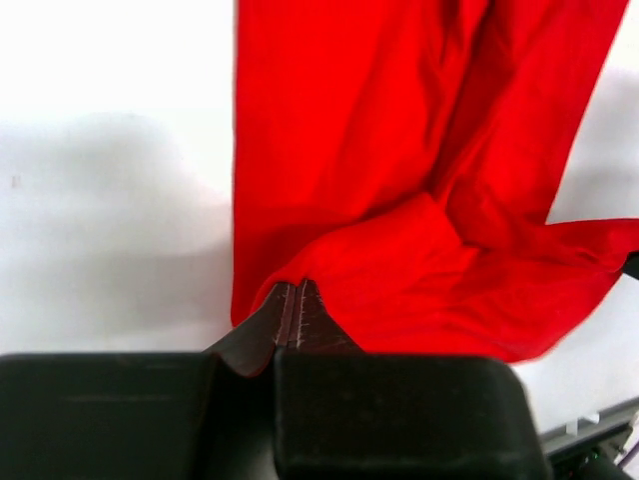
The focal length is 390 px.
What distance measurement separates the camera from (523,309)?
0.265m

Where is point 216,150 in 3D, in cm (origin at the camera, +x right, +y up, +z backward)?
(-4.1, 3.9, -16.6)

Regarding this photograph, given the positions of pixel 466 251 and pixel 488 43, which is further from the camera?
pixel 466 251

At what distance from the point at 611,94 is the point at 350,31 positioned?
194 mm

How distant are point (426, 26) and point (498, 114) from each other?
0.207 feet

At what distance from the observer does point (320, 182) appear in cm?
19.4

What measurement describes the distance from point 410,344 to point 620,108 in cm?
21.1

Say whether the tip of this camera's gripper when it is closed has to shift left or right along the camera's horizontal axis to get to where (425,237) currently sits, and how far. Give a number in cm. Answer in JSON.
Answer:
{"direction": "right", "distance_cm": 7.0}

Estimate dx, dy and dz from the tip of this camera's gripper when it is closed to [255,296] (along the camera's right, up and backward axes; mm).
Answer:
(-24, -10, -53)

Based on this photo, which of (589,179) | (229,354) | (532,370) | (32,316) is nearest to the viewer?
(229,354)

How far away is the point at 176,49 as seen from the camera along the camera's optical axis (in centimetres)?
14.5

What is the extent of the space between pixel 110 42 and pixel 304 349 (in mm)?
127

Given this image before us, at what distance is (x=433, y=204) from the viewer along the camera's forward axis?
0.222m

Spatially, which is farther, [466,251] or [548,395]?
[548,395]

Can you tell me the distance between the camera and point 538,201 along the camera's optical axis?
260 millimetres

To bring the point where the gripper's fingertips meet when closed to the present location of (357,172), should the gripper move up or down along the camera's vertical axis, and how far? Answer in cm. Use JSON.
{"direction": "up", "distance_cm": 5.3}

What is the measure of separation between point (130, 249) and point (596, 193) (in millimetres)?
317

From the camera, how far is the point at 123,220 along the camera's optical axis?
0.163m

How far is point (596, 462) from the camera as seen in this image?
1.629 feet

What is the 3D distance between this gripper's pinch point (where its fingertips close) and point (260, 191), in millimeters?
56

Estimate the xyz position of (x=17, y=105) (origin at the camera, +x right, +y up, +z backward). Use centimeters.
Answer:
(-10.1, 4.7, -13.3)

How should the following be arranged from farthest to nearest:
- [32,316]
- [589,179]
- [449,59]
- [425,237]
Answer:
[589,179], [425,237], [449,59], [32,316]

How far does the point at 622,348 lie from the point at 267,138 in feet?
1.573

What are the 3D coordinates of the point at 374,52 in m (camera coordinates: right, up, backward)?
(0.029, 0.087, -0.178)

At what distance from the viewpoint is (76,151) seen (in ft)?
0.478

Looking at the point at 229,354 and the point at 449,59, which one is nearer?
the point at 229,354

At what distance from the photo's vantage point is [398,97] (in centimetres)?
19.1
